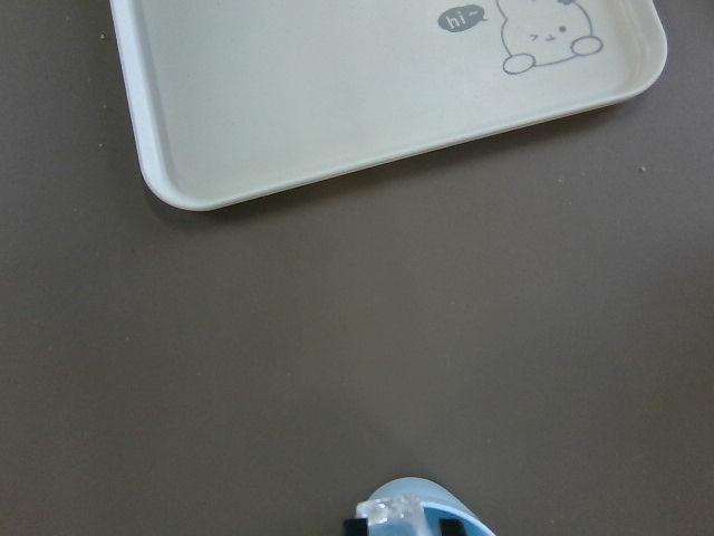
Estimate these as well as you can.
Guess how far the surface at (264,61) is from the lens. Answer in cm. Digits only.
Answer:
31.3
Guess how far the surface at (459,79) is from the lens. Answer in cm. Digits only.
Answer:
30.4
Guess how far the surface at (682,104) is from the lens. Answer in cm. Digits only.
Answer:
29.6
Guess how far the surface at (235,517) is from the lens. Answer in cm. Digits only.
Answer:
27.4
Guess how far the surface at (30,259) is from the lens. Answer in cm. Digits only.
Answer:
30.3
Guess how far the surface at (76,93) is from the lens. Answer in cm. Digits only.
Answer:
31.8
